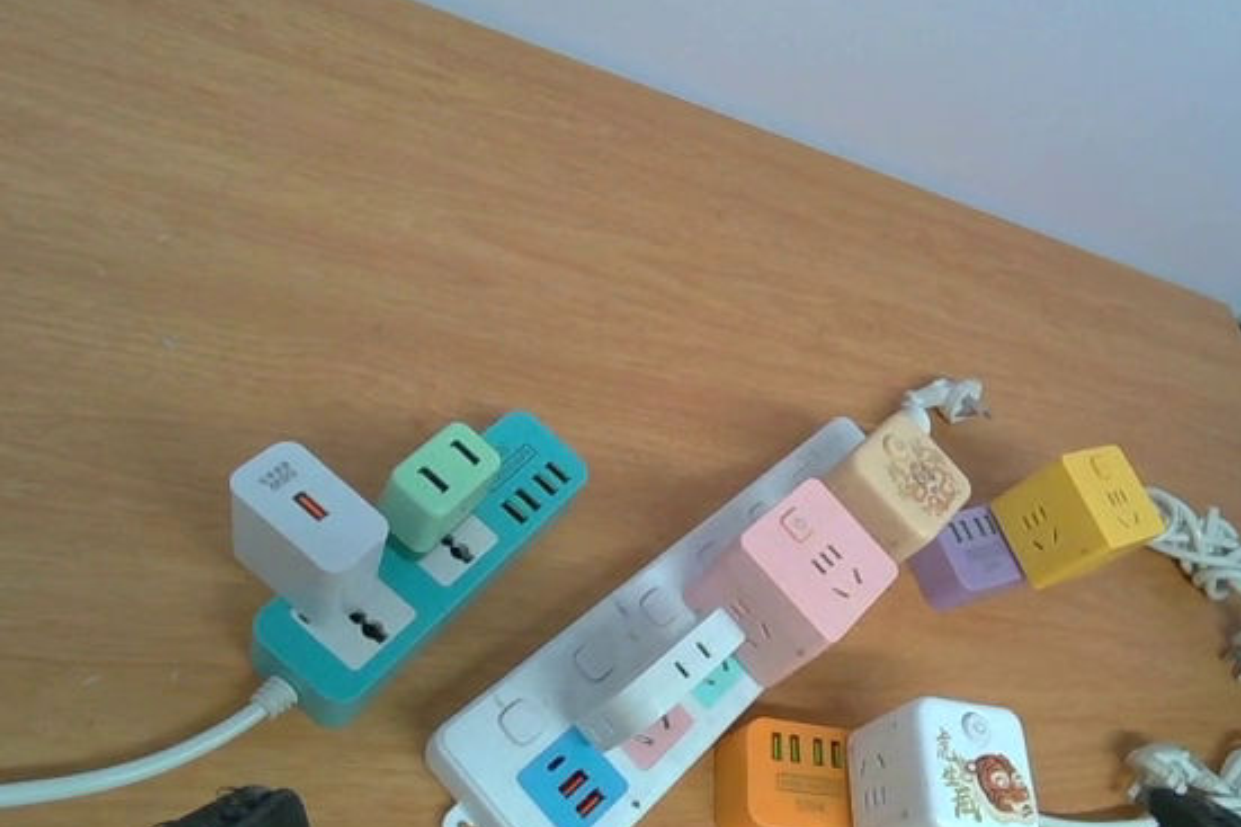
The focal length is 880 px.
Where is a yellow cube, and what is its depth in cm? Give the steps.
Location: (1084, 510)
Endpoints: (1010, 546), (1139, 482)
Apparent size = sqrt((1139 - 1010)**2 + (546 - 482)**2) = 144 px
Real size ~ 8.0 cm
Distance = focal length * real size / apparent size = 880 * 8.0 / 144 = 48.9 cm
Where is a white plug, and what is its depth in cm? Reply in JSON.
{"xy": [307, 532], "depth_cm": 29.0}
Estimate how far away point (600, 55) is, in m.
0.61
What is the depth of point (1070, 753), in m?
0.51
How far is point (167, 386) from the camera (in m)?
0.37
